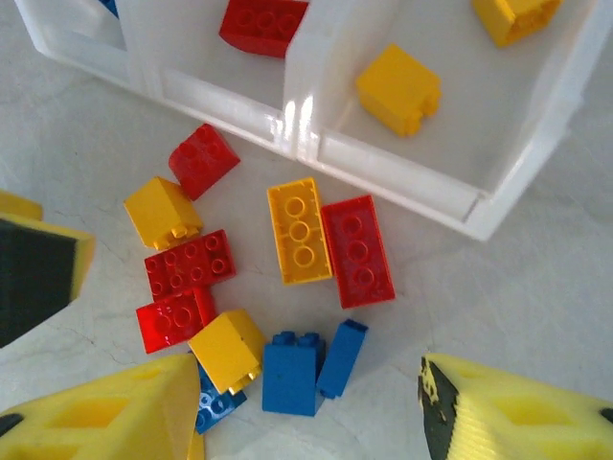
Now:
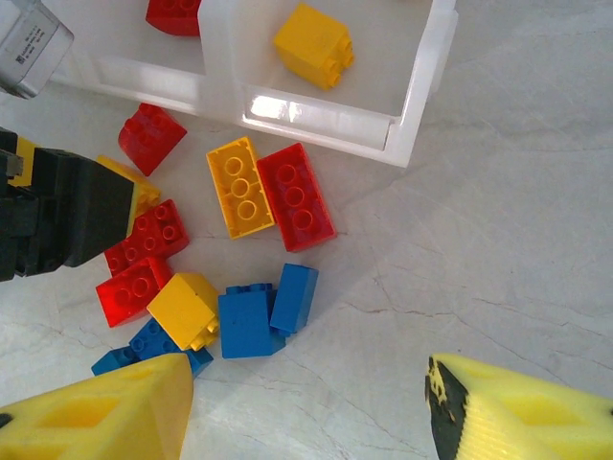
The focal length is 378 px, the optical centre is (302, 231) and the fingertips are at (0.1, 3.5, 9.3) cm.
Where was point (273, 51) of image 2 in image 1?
[352, 88]
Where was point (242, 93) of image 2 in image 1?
[318, 136]
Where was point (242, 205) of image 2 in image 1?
[299, 250]
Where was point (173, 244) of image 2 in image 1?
[220, 277]
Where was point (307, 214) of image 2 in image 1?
[369, 273]
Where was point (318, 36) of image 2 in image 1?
[407, 85]
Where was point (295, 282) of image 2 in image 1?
[349, 345]
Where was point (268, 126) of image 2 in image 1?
[339, 173]
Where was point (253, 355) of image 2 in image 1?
[295, 413]
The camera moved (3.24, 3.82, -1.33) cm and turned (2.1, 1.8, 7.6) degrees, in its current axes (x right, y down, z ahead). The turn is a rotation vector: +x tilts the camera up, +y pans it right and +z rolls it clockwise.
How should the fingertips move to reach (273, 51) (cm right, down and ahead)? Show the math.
Match in image 1: (352, 88)
Lens distortion: small
Without the rotation = (352, 88) rotated by (-2.1, -1.8, -7.6) degrees = (321, 100)
Disparity in y = 100 − 51 = 49 px
Pixels from centre = 100 − 231 = -131 px
Depth = (focal length × move down − pixels from centre × move ahead) / disparity = (378 × 3.82 − (-131) × (-1.33)) / 49 = (1443.96 − 174.23) / 49 = 1269.73 / 49 = 25.9 cm
Right of the camera = (x − centre x) × depth / focal length = (273 − 302) × 25.9 / 378 = -2.0 cm
Down from the camera = (y − centre y) × depth / focal length = (51 − 231) × 25.9 / 378 = -12.3 cm
Offset = (right, down, depth) − fingertips = (-2.0, -12.3, 25.9) − (0.1, 3.5, 9.3) = (-2.1, -15.8, 16.6) cm
Between the fingers? no
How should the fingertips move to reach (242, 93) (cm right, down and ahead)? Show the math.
Match in image 1: (318, 136)
Lens distortion: small
Without the rotation = (318, 136) rotated by (-2.1, -1.8, -7.6) degrees = (294, 150)
Disparity in y = 150 − 93 = 57 px
Pixels from centre = 150 − 231 = -81 px
Depth = (focal length × move down − pixels from centre × move ahead) / disparity = (378 × 3.82 − (-81) × (-1.33)) / 57 = (1443.96 − 107.73) / 57 = 1336.23 / 57 = 23.4 cm
Right of the camera = (x − centre x) × depth / focal length = (242 − 302) × 23.4 / 378 = -3.7 cm
Down from the camera = (y − centre y) × depth / focal length = (93 − 231) × 23.4 / 378 = -8.5 cm
Offset = (right, down, depth) − fingertips = (-3.7, -8.5, 23.4) − (0.1, 3.5, 9.3) = (-3.8, -12.0, 14.1) cm
Between the fingers? no
